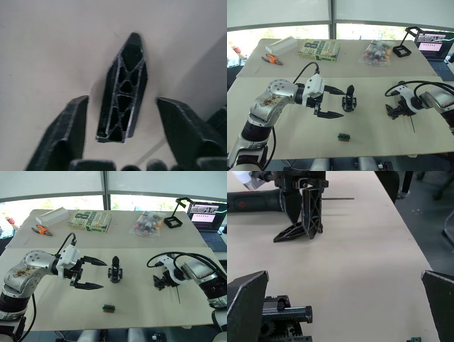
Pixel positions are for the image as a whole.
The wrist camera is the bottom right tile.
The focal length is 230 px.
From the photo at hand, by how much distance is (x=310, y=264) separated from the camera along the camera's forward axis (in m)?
0.319

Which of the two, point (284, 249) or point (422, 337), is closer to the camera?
point (422, 337)

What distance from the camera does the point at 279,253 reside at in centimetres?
33.6

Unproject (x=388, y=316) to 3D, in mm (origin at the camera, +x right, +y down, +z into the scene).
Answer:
(53, 67, 257)

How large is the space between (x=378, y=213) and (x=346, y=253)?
116 mm

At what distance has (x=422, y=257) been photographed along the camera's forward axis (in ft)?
1.060

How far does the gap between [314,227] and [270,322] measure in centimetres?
19.0

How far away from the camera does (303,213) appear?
0.328 metres

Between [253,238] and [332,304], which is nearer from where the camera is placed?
[332,304]

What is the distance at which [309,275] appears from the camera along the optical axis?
1.002ft

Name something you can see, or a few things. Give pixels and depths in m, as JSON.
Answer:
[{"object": "electric screwdriver", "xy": [247, 202], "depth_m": 0.384}]

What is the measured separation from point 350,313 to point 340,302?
18 mm

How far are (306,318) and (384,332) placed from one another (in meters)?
0.099

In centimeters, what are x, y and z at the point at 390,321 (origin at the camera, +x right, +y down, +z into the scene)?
(5.4, 7.1, 25.3)

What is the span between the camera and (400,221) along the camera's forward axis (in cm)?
38.5

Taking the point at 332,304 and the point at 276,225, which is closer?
the point at 332,304

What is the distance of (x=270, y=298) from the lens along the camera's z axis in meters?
0.193

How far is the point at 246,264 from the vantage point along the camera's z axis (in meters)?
0.323
